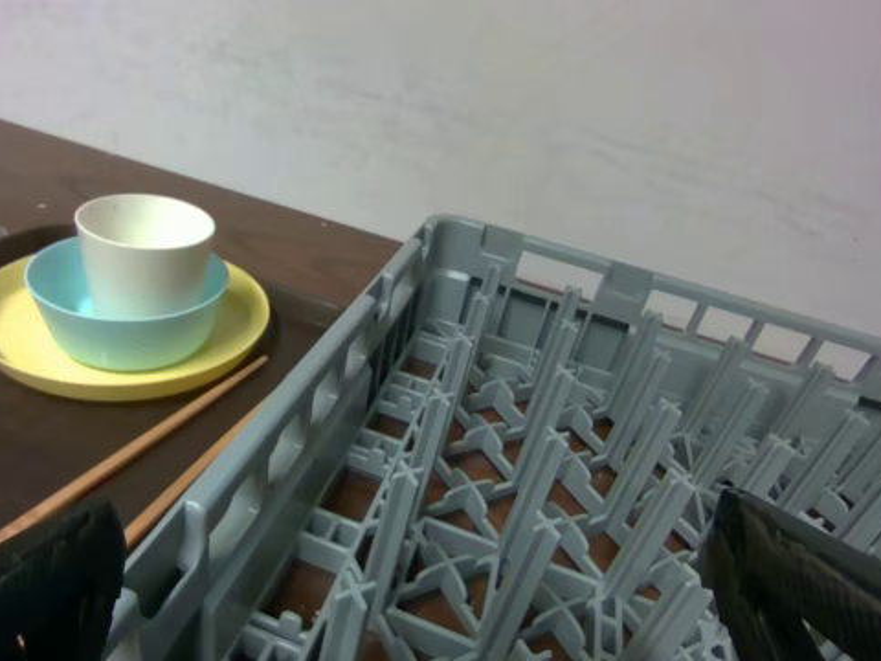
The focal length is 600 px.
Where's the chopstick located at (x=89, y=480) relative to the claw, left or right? Left.
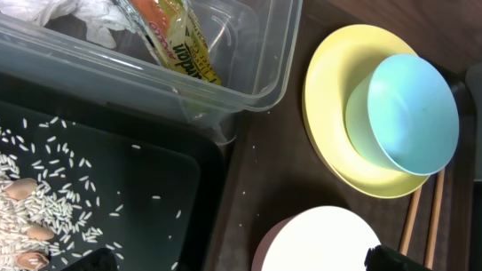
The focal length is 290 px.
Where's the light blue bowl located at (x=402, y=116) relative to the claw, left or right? Right.
